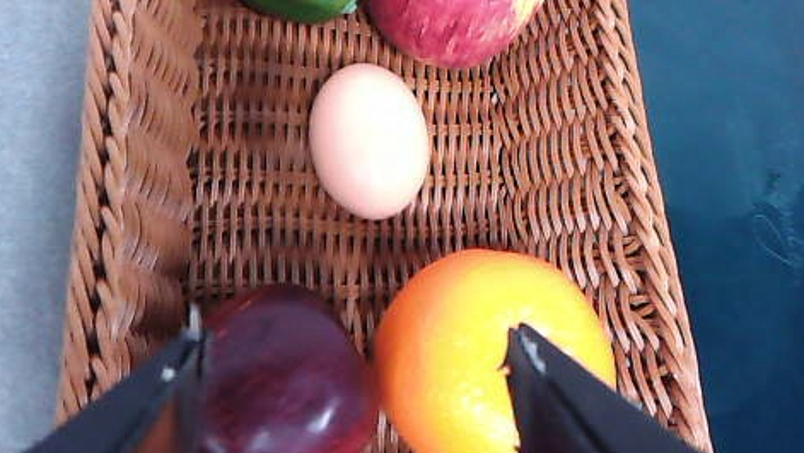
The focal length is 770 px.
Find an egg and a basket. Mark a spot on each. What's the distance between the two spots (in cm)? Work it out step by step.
Egg: pixel (367, 125), depth: about 27.6 cm
Basket: pixel (203, 207), depth: about 28.7 cm
Difference in the image plane: about 6.8 cm
Depth difference = 28.7 - 27.6 = 1.1 cm
Total distance = sqrt(difference in the image plane^2 + depth difference^2) = sqrt(6.8^2 + 1.1^2) = 6.9 cm
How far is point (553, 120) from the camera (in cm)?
31.4
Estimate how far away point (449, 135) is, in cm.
32.7
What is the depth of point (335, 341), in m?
0.23
